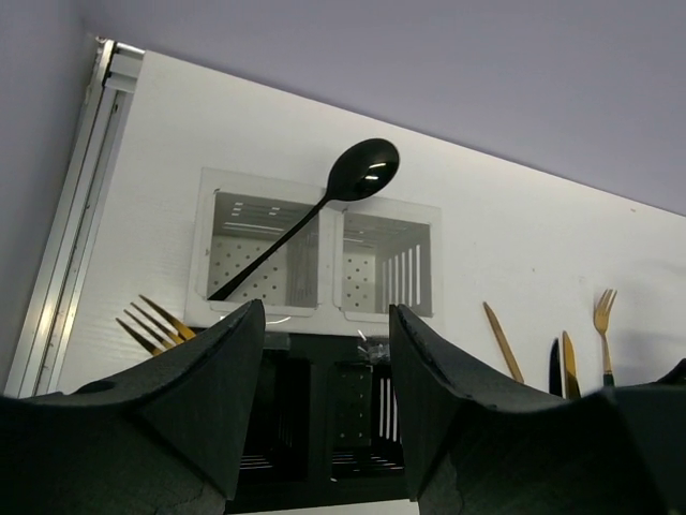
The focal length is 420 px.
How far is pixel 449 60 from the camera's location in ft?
1.34

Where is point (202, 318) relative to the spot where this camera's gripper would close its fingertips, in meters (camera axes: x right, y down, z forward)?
(-0.081, 0.018, 0.112)

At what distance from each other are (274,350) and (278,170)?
0.751 ft

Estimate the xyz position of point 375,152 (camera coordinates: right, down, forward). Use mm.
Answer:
(23, -73, 287)

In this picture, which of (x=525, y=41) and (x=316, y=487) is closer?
(x=316, y=487)

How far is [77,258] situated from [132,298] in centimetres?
6.7

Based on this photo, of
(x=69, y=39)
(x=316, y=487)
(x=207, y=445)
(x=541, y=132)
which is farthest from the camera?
(x=541, y=132)

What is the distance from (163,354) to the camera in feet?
0.31

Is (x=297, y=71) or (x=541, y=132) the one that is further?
(x=541, y=132)

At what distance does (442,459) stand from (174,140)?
0.42m

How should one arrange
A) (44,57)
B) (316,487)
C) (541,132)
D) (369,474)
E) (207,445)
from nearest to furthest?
(207,445) → (316,487) → (369,474) → (44,57) → (541,132)

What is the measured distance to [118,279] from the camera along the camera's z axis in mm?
366

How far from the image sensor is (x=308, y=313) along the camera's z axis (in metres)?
0.28

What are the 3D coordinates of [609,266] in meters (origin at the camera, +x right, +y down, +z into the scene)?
(0.377, 0.009, 0.584)

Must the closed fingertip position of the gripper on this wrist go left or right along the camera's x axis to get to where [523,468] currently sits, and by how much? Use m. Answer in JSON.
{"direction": "right", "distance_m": 0.025}

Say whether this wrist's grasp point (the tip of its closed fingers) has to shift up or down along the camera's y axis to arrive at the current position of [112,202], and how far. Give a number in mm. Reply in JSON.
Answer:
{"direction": "up", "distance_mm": 70}

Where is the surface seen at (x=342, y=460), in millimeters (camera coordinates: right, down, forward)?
(1, 157, 328)

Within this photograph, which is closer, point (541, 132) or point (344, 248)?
point (344, 248)

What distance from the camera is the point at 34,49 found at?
1.033 ft

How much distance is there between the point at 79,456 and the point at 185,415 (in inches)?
0.98

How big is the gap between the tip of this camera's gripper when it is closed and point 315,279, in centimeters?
14.9

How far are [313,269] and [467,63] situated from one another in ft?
0.88

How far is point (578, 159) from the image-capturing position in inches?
21.59

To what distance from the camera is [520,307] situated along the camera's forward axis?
0.51 m

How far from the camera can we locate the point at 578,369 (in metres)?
0.52

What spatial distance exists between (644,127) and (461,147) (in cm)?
20.3

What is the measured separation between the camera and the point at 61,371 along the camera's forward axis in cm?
33.8
